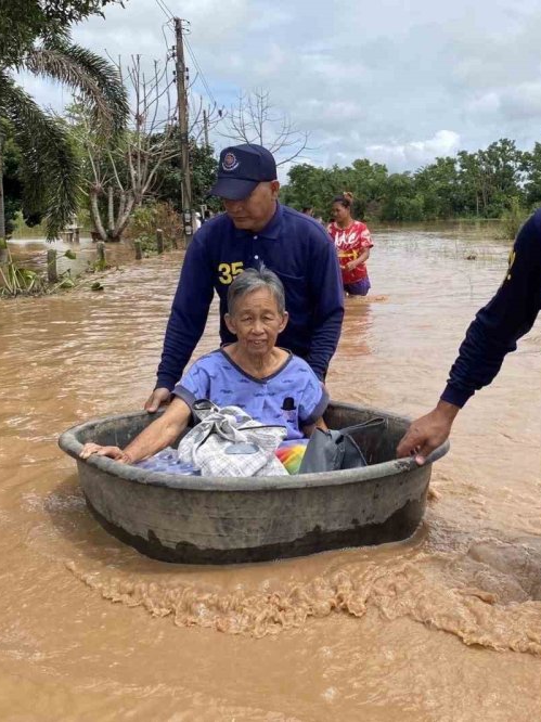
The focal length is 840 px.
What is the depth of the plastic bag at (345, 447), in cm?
366.0
